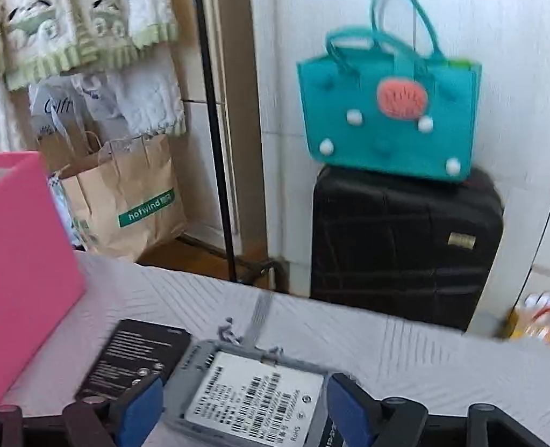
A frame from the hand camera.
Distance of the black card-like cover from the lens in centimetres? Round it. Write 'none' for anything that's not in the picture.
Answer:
Approximately 21cm
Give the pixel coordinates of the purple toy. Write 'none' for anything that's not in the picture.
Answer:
none
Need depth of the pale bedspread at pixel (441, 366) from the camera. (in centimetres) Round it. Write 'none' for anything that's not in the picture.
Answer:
Approximately 21cm
